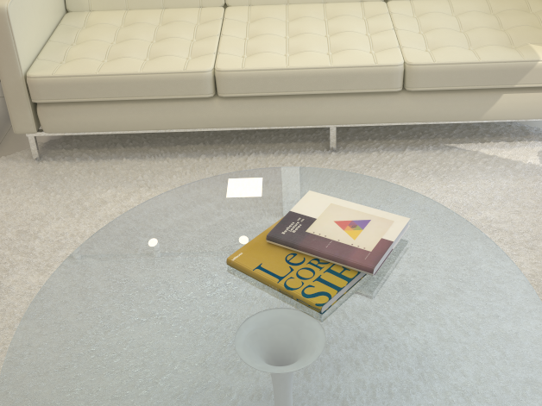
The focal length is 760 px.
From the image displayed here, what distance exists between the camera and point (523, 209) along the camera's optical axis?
9.65ft

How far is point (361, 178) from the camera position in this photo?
244 centimetres

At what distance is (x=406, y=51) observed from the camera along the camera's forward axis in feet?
10.4

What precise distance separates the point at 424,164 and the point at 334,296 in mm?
1445

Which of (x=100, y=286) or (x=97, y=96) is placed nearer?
(x=100, y=286)

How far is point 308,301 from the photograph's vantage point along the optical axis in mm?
1934

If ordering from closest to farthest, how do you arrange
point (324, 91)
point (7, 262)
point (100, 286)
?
point (100, 286) < point (7, 262) < point (324, 91)

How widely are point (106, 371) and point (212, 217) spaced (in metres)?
0.64

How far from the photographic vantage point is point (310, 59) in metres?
3.14

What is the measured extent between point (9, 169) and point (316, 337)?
200 cm

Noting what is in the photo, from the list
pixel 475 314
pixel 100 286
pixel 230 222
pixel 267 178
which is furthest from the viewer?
pixel 267 178

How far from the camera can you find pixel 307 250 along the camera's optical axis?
207 cm

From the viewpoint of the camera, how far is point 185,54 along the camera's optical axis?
129 inches

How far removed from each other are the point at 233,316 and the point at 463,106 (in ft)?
5.52

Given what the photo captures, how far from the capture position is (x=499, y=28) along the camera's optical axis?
11.1ft

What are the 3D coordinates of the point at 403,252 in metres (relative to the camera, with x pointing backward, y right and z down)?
(-2.11, 0.37, 0.14)

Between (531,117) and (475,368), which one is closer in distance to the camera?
(475,368)

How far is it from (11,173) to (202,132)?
86cm

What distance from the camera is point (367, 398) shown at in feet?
5.57

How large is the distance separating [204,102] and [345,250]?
1.37 m

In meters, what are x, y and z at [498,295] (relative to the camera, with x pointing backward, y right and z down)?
(-1.95, 0.58, 0.23)

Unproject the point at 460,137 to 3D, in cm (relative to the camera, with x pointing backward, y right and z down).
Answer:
(-342, 85, -30)
